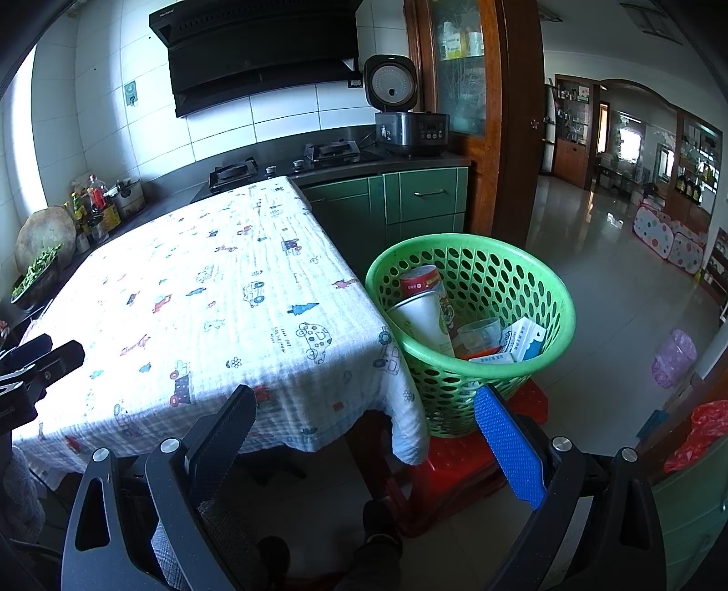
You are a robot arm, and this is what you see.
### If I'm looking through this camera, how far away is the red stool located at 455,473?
Approx. 37.2 centimetres.

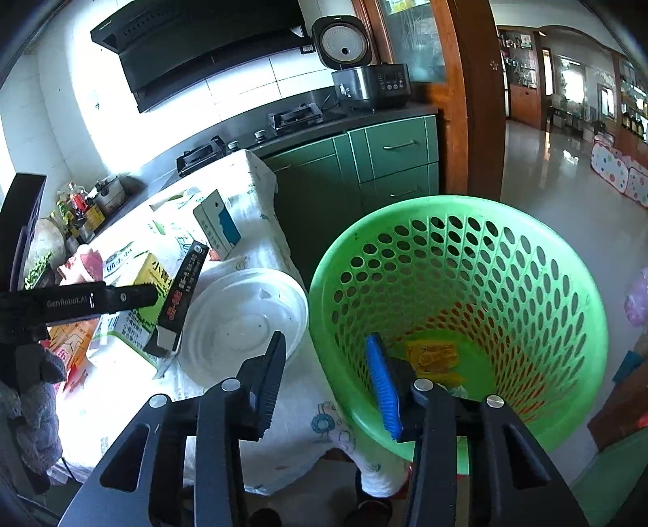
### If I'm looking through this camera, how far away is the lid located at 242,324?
Approx. 17.0 centimetres.

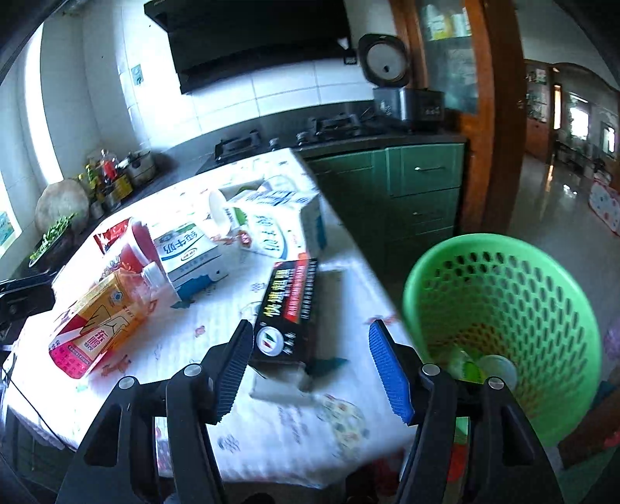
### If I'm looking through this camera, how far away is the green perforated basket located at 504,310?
Approx. 28.0 centimetres.

